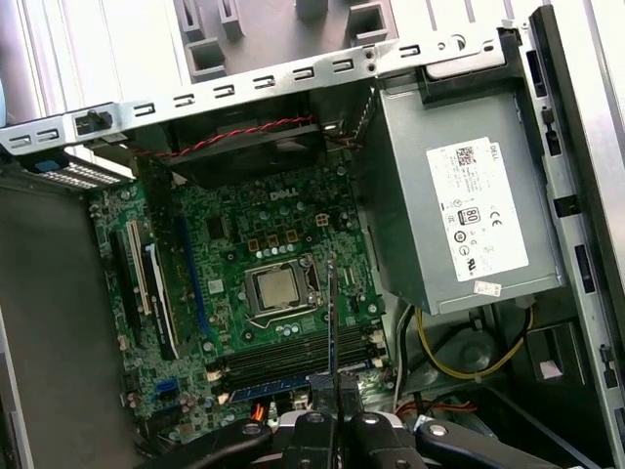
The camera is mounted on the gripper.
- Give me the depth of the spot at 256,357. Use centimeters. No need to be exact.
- about 36 cm
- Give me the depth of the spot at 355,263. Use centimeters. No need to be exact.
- about 36 cm
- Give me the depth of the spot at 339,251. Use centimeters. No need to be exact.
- about 36 cm
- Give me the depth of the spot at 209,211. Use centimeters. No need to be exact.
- about 36 cm
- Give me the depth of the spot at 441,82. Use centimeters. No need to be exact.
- about 21 cm
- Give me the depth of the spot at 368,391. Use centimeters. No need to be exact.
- about 36 cm
